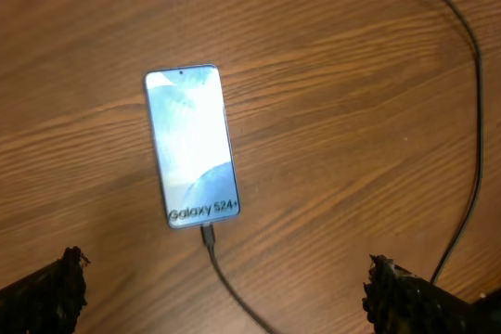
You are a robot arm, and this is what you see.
(1) What does the phone at pixel (185, 93) measure across?
a. 7.3 centimetres
b. 4.4 centimetres
c. 12.3 centimetres
d. 2.6 centimetres
Solution: a.
